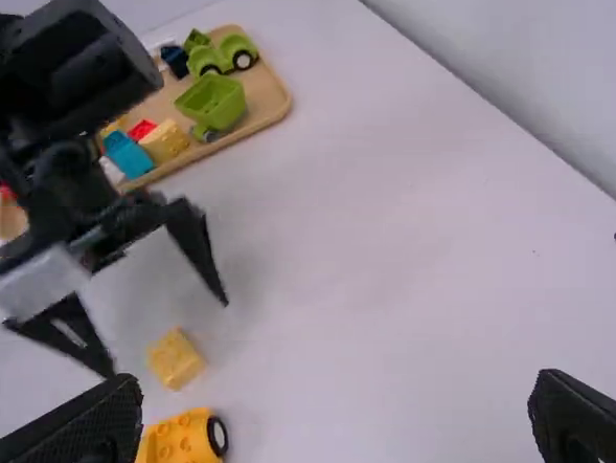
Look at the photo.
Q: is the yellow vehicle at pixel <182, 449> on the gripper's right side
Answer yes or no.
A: No
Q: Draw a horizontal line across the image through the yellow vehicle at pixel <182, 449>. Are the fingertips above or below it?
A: The fingertips appear above the yellow vehicle at pixel <182, 449> in the image.
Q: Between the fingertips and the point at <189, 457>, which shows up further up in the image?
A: In the image, the fingertips appear further up.
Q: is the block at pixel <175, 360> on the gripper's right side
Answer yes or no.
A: No
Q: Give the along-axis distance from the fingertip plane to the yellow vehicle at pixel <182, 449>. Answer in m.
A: The yellow vehicle at pixel <182, 449>: 0.120 metres.
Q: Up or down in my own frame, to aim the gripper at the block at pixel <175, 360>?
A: Go down.
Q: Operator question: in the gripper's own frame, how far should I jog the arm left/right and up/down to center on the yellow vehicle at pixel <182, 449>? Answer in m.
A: Shift 0.107 metres left and 0.177 metres down.
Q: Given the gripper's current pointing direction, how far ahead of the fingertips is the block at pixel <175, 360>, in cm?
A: Roughly 18.2 centimetres ahead of the tips.
